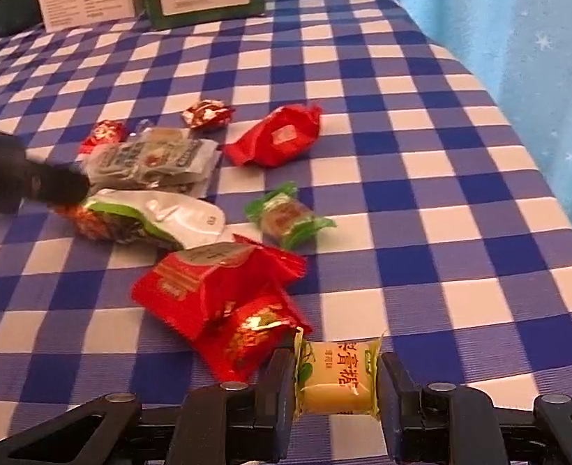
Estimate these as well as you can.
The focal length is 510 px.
Input: Which lies at a shorter distance from the camera: the spot at pixel (499, 174) or the spot at pixel (173, 430)?
Output: That would be the spot at pixel (173, 430).
Input: Please report how much more distance separates the camera from the spot at pixel (487, 131) than from the spot at pixel (122, 351).
Output: Depth difference is 104mm.
Input: Length of the straight line joining the spot at pixel (122, 351) and the spot at pixel (173, 430)?
Output: It comes to 152mm.
Input: Tell me how far into the scene the spot at pixel (213, 238) sits, measured from the camera.
Output: The spot at pixel (213, 238) sits about 253mm away.
Input: please estimate depth for the spot at pixel (452, 298)
Output: Estimated at 229mm.
Input: Is the gap between the camera and the spot at pixel (552, 169) smaller than 1600mm? Answer yes or no.
Output: Yes
Input: How far off is the spot at pixel (452, 298) from the spot at pixel (487, 131)?
Output: Estimated: 154mm.
